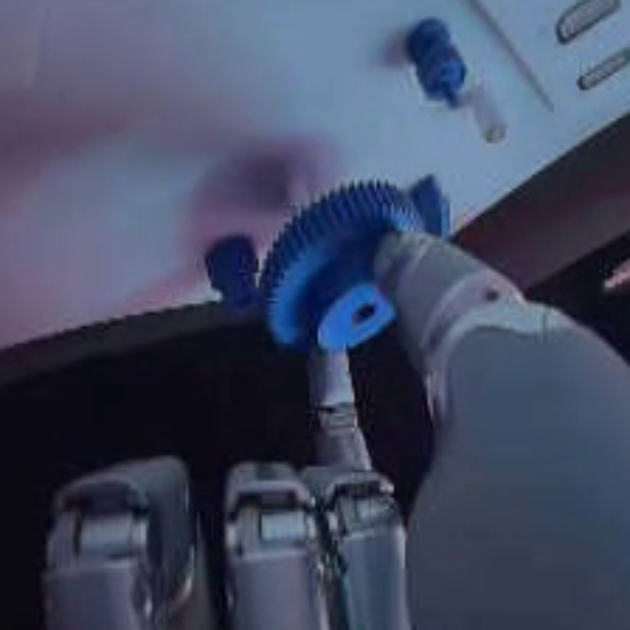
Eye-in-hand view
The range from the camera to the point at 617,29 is 3.7 inches.
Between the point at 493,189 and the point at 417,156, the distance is 3.2 inches.
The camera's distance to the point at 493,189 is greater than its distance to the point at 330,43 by 4.4 inches.
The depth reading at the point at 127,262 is 5.7 inches.
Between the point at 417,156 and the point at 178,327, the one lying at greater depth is the point at 178,327.
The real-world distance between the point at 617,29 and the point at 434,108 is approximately 2.8 inches.
